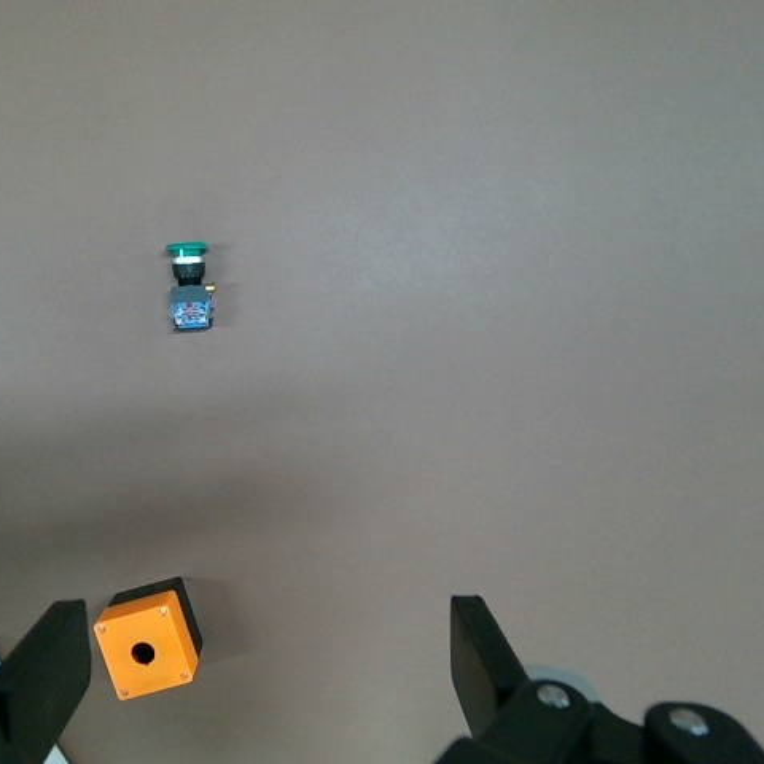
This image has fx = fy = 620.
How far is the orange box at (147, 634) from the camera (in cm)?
57.2
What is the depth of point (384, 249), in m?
0.575
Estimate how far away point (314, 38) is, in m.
0.552
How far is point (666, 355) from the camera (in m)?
0.586
